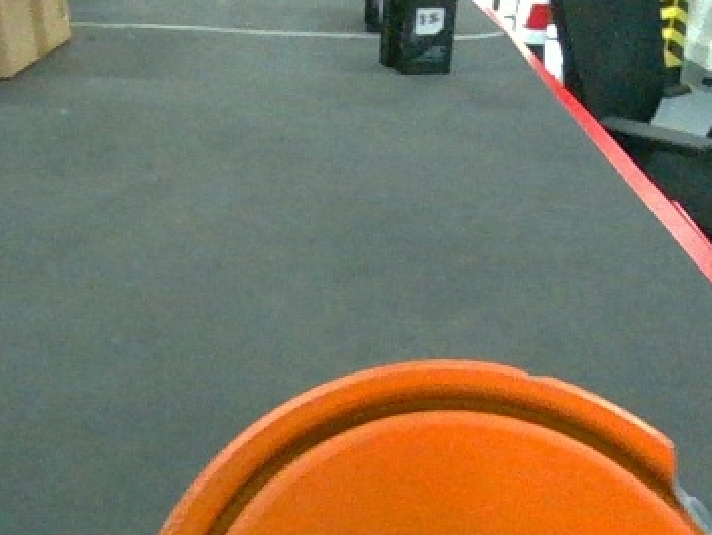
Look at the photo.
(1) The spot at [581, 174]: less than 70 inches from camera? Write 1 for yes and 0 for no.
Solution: 1
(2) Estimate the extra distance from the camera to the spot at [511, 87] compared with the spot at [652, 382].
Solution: It's 25.3 inches deeper.
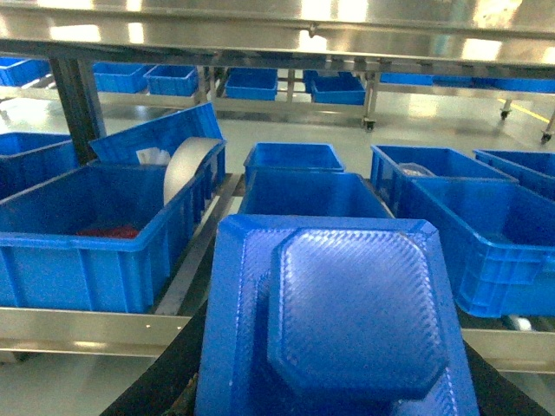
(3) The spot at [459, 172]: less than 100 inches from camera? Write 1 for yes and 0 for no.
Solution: 1
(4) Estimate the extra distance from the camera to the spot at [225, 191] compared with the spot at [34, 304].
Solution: It's 26.8 inches deeper.
